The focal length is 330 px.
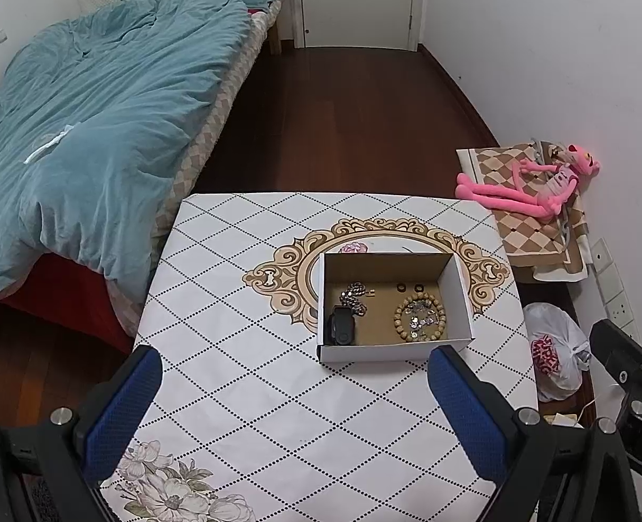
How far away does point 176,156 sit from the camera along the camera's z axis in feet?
1.831

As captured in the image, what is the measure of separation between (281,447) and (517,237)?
0.799m

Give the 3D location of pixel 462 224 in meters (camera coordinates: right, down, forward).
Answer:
(0.244, -0.061, 0.519)

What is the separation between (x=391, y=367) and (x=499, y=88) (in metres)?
1.381

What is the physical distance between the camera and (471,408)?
0.083 m

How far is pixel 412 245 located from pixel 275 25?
2092 millimetres

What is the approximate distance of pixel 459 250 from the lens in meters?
0.489

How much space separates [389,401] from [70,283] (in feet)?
1.861

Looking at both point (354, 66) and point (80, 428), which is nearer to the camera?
point (80, 428)

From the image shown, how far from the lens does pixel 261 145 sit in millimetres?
1346

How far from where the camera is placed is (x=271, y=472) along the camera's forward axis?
317mm

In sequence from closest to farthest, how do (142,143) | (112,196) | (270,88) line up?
1. (112,196)
2. (142,143)
3. (270,88)

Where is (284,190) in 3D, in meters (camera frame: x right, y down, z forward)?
(-0.135, -0.265, 1.190)

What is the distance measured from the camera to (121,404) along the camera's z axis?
75 mm

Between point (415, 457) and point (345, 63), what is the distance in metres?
2.192

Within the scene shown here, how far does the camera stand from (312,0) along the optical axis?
5.614ft

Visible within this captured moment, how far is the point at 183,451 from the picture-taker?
0.322 m

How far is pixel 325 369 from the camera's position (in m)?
0.390

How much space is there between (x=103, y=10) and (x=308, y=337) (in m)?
2.040

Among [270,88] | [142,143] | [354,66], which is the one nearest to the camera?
[142,143]

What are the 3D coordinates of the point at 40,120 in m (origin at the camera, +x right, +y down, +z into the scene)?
(-0.785, -0.400, 0.595)

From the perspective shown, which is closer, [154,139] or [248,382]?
[248,382]
